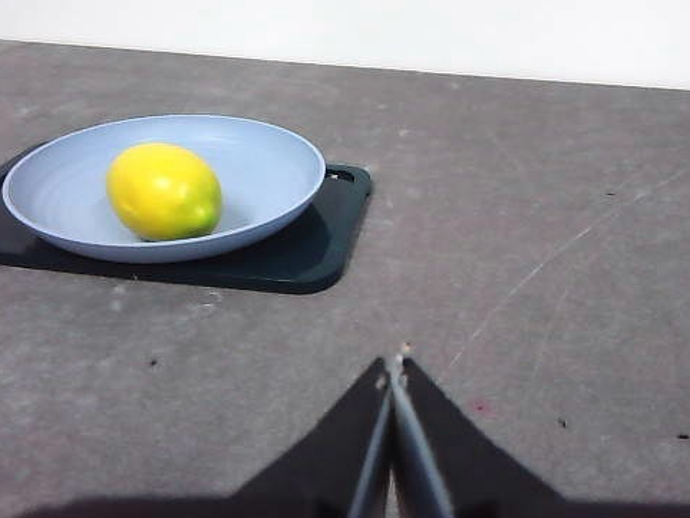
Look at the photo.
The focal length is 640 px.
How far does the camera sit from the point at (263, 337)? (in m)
The point at (263, 337) sits about 0.344 meters away.
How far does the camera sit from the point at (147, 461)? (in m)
I'd estimate 0.278 meters.
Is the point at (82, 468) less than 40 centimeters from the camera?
yes
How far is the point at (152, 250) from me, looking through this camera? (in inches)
Depth: 14.6 inches.
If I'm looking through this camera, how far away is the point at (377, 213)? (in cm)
Approximately 45.8 centimeters.
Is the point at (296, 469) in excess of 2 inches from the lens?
yes
